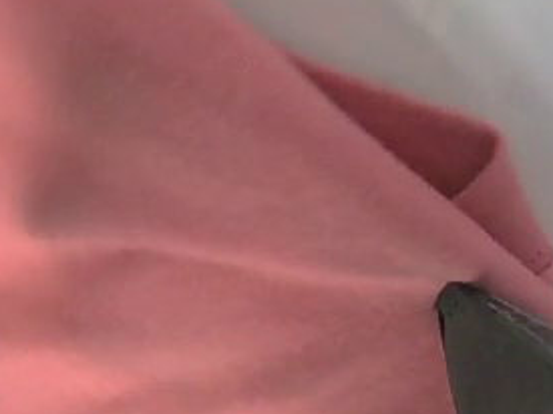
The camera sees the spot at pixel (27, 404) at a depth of 22 cm.
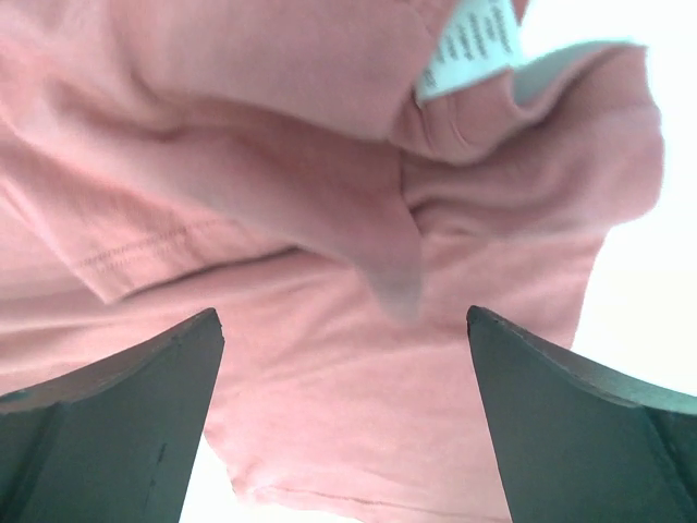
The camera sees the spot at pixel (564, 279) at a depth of 18 cm.
